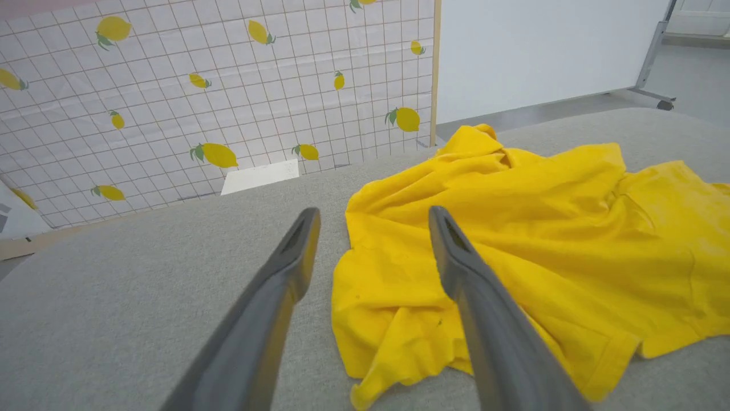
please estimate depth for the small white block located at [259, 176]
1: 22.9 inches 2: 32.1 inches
2
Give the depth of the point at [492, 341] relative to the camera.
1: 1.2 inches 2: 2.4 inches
2
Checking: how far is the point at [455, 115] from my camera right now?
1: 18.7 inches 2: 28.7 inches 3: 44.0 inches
3
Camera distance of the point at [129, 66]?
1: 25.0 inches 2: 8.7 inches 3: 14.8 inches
1
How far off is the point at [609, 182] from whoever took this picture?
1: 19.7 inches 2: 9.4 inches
2
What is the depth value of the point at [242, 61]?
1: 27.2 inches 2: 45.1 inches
1
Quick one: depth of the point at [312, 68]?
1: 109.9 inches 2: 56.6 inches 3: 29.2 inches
3
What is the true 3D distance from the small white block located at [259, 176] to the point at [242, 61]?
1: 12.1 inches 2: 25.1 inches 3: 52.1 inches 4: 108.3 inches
1
